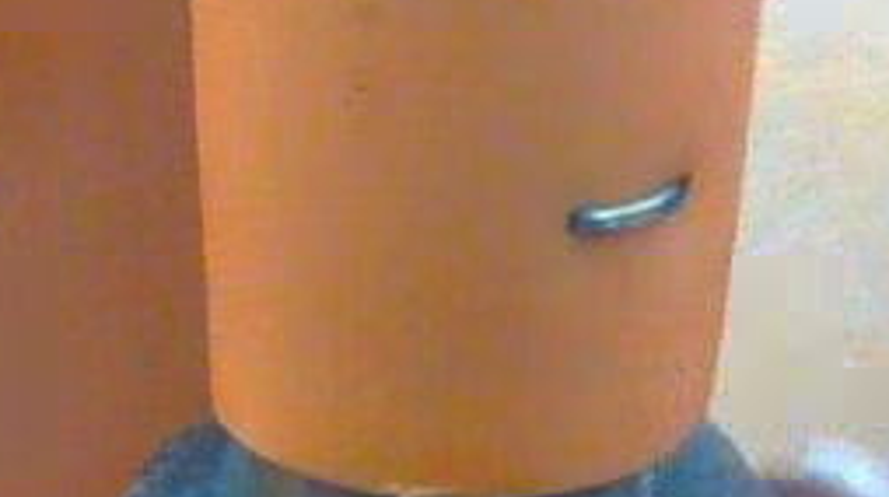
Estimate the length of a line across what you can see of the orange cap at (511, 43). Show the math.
Physical span ~ 2.3 cm
Opposite edges: (197, 43), (754, 43)
Apparent span = 754 - 197 = 557 px
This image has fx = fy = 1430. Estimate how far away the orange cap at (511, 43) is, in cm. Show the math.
Depth = focal length * physical span / apparent span = 1430 * 2.3 / 557 = 5.9 cm
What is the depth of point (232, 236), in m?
0.063
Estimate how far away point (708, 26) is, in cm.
5.8
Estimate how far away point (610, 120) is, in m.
0.056
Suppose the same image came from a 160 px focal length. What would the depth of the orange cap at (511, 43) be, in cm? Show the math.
Depth = focal length * physical span / apparent span = 160 * 2.3 / 557 = 0.7 cm
